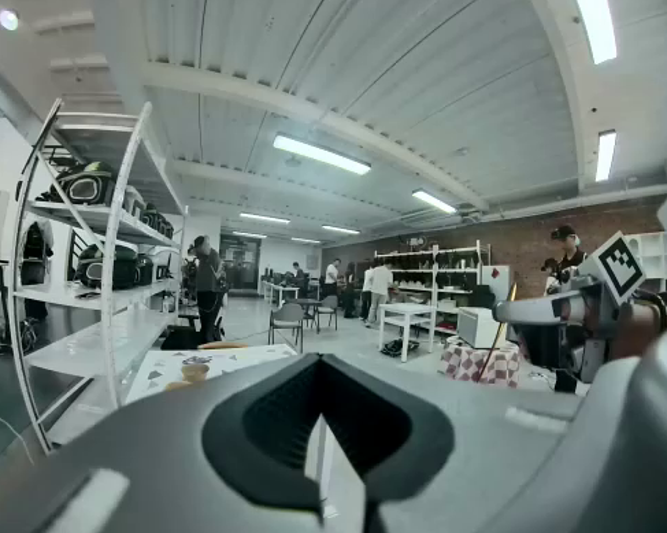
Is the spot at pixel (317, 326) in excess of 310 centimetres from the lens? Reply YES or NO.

YES

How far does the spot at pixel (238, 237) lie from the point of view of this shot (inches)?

220.5 inches, roughly.

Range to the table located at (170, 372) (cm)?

Depth: 67.8 centimetres.

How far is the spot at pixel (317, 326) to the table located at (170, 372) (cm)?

That's roughly 359.5 centimetres.

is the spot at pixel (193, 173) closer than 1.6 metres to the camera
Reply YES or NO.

NO

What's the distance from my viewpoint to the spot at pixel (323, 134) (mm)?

It's about 2215 millimetres away.

